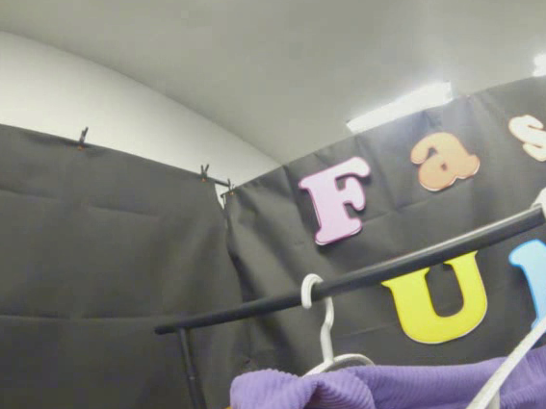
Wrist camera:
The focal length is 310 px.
### closest to cam between the black clothes rail at (426,257) and the point at (219,134)? Tell me briefly.
The black clothes rail at (426,257) is the nearer one.

### closest to cam between the point at (239,71) and the point at (340,348)? Tell me briefly.
The point at (340,348) is the nearer one.

### closest to cam between the point at (467,356) and the point at (431,81)? Tell me briefly.
The point at (467,356) is the nearer one.

### closest to cam between the point at (423,97) and the point at (32,262)? Tell me briefly.
The point at (32,262) is the nearer one.

### How far is the black clothes rail at (426,257) to the point at (340,348), in meters? Tell me briefly.
About 0.7m, straight-line.

